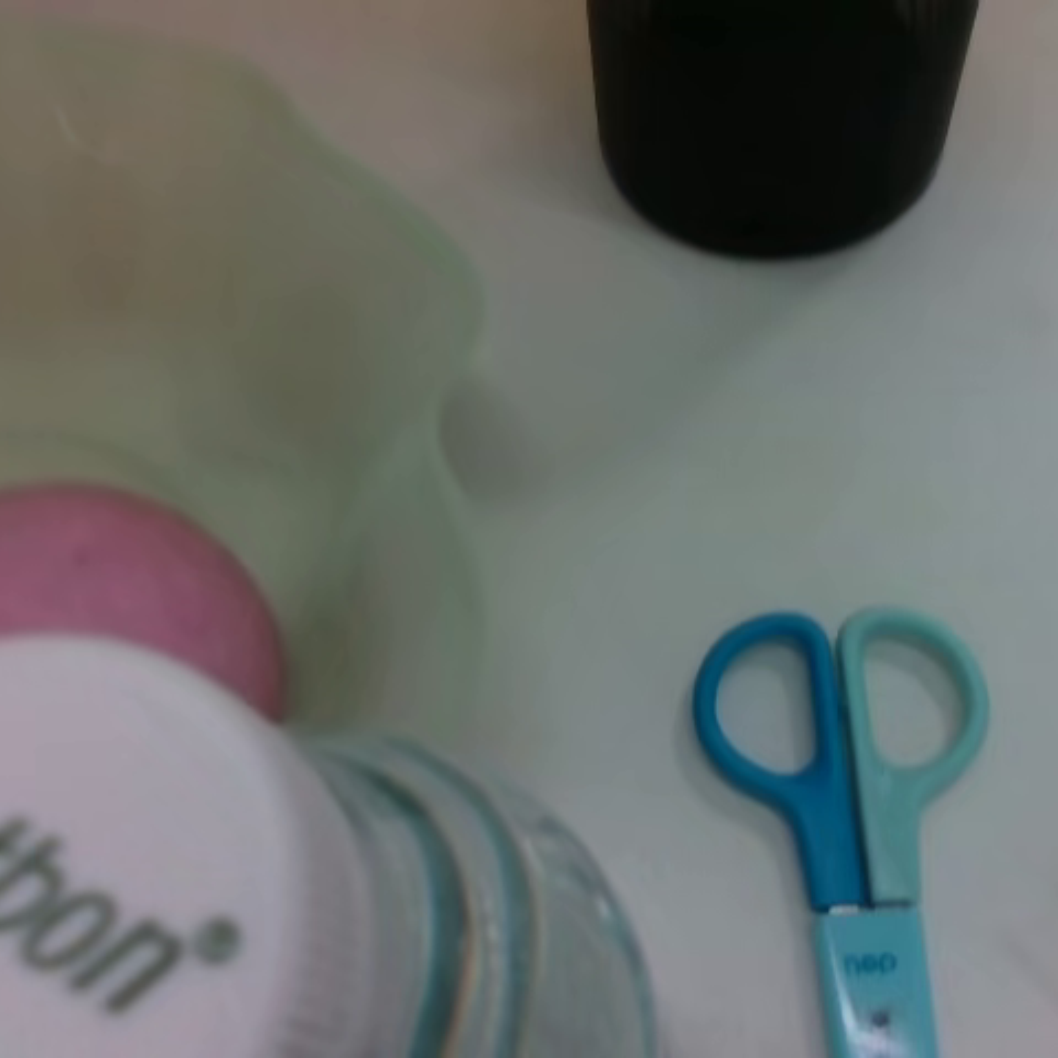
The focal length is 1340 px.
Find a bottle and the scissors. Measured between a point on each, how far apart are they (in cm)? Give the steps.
Bottle: at (774, 126), depth ≈ 26.3 cm
Scissors: at (854, 805), depth ≈ 24.0 cm
Difference in the image plane ≈ 12.9 cm
Depth difference = 26.3 - 24.0 = 2.3 cm
Distance = √(difference in the image plane² + depth difference²) = √(12.9² + 2.3²) = 13.1 cm
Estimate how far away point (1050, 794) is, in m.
0.24
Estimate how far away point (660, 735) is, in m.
0.25
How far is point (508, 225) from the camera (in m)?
0.30
